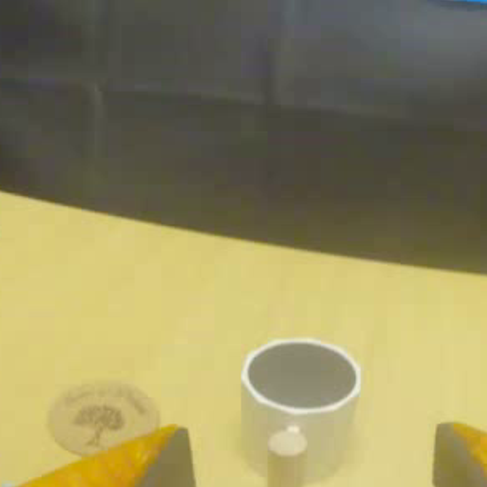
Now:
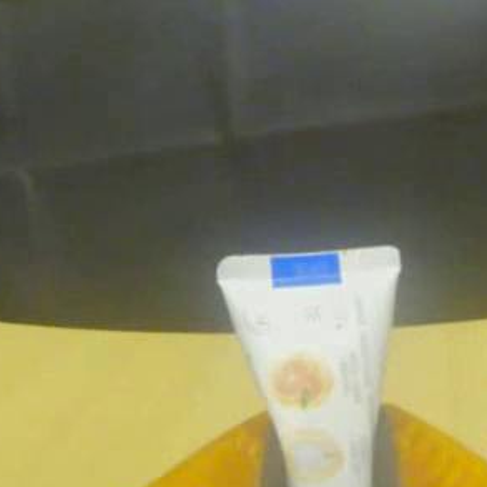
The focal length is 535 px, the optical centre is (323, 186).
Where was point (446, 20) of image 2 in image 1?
[435, 61]
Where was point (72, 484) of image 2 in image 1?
[123, 317]
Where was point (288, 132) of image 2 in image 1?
[306, 110]
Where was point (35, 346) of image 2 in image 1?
[85, 226]
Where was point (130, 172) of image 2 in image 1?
[182, 111]
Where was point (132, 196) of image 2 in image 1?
[178, 129]
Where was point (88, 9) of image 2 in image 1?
out of view
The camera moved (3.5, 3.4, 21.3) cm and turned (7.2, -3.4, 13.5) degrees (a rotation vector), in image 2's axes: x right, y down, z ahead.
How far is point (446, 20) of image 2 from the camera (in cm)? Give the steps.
Same point in image 1: (435, 61)
Lens distortion: too large to triangulate
Depth ≈ 43.1 cm
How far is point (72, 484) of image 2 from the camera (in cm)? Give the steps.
Same point in image 1: (123, 317)
Lens distortion: too large to triangulate
Depth ≈ 25.7 cm
